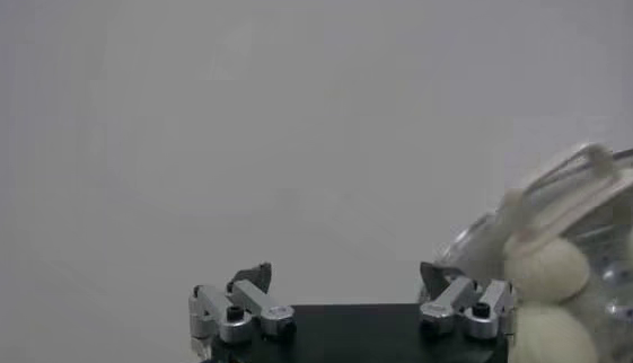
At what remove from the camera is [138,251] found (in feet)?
1.75

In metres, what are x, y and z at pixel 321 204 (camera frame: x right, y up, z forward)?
(0.007, -0.035, 0.567)

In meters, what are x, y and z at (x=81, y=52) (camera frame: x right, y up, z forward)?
(-0.336, 0.185, 0.537)

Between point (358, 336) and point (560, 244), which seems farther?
point (560, 244)

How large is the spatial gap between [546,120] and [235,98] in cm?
51.5

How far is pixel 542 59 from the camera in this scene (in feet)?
2.02

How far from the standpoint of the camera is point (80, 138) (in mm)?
532

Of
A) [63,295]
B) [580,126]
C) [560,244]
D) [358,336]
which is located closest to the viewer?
[358,336]

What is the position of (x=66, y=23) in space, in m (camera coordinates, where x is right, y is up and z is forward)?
(-0.358, 0.227, 0.537)

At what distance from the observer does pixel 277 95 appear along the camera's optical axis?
564 mm

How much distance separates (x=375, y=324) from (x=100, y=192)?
500mm

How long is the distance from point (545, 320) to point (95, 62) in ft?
2.05

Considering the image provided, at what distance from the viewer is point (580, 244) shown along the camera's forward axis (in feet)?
1.12

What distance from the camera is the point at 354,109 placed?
22.66 inches

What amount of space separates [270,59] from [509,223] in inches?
15.80

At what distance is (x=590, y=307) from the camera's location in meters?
0.31

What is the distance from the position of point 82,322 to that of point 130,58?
1.254ft

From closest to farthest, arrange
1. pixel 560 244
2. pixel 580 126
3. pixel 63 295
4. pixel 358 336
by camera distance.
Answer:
1. pixel 358 336
2. pixel 560 244
3. pixel 63 295
4. pixel 580 126

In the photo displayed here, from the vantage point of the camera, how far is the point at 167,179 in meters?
0.54

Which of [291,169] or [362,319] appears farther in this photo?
[291,169]

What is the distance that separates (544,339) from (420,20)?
497 millimetres

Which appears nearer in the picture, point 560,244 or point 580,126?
point 560,244

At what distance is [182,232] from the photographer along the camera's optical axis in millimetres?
543
